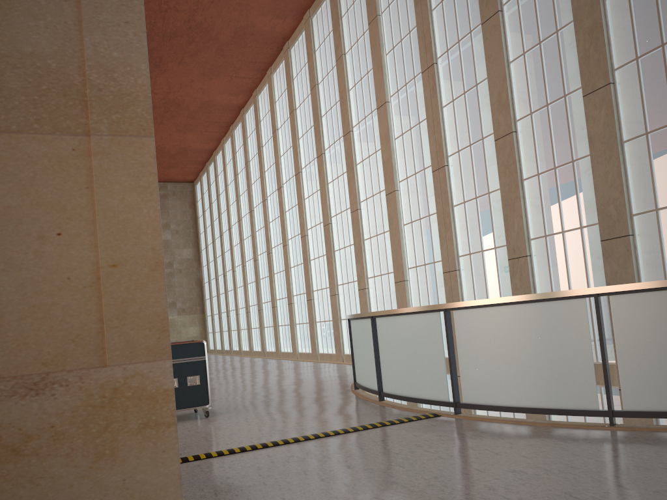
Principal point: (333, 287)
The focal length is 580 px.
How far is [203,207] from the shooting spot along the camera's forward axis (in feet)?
183

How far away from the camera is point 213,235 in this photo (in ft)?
173

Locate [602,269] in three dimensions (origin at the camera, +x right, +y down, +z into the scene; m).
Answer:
(6.45, -0.44, 13.80)

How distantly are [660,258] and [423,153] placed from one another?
32.4ft

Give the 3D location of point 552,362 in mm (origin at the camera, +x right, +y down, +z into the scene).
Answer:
(2931, 1000, 7731)

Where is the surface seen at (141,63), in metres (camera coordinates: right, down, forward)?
(-1.79, -2.10, 5.38)

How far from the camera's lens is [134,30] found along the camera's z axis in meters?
5.38

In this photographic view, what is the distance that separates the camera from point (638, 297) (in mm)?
7038

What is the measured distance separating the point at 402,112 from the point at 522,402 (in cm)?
1587

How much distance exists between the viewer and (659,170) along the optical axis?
1230cm

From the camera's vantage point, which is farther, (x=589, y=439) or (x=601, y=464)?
(x=589, y=439)

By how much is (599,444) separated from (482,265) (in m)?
11.9

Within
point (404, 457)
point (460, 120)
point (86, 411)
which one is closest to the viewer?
point (86, 411)

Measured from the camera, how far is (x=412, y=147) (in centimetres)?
2110

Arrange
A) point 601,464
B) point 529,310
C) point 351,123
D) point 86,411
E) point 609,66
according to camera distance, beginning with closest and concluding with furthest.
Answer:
point 86,411, point 601,464, point 529,310, point 609,66, point 351,123

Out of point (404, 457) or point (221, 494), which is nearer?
point (221, 494)

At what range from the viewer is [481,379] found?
8593 mm

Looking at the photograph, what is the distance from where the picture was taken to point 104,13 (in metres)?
5.29

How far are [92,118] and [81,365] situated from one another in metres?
2.20

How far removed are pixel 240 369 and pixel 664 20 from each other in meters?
19.0

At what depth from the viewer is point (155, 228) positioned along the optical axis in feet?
17.4

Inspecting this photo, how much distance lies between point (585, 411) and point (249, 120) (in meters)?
36.6

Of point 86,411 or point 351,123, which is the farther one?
point 351,123
